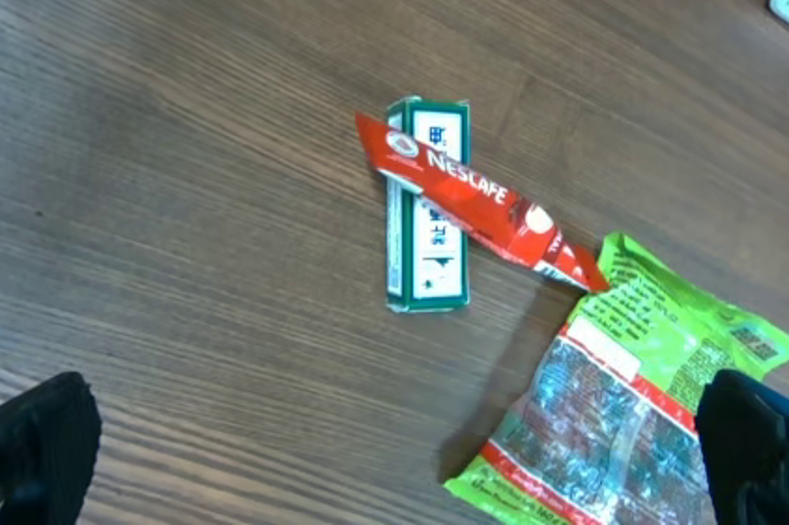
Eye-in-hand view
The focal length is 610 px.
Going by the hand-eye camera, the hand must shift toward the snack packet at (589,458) down.
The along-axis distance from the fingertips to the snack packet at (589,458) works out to 14.5 centimeters.
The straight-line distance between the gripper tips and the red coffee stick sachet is 19.5 centimeters.
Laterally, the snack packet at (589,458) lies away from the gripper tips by 9.6 centimeters right.
